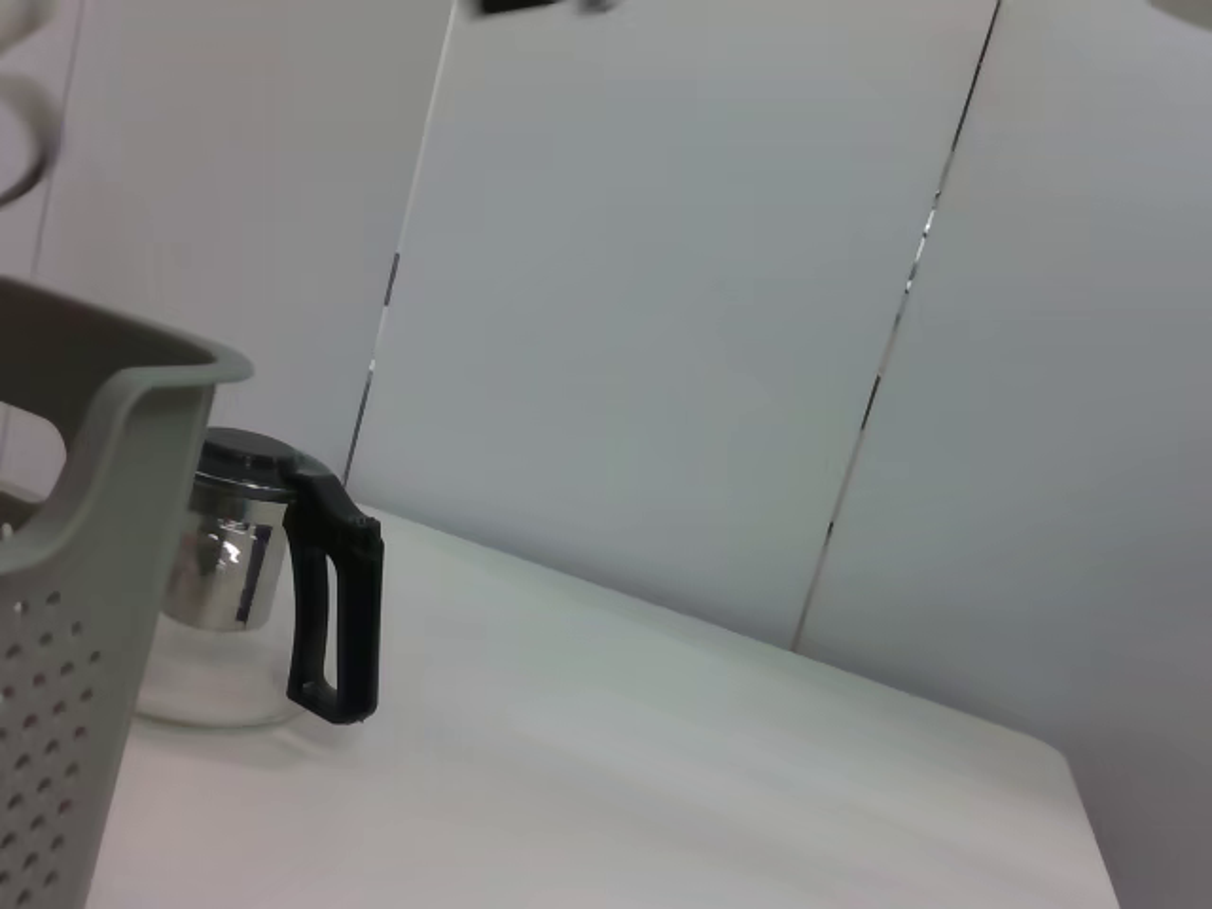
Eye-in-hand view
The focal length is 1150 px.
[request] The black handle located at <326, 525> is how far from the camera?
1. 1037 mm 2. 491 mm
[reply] 2
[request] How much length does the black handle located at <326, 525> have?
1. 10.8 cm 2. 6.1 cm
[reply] 1
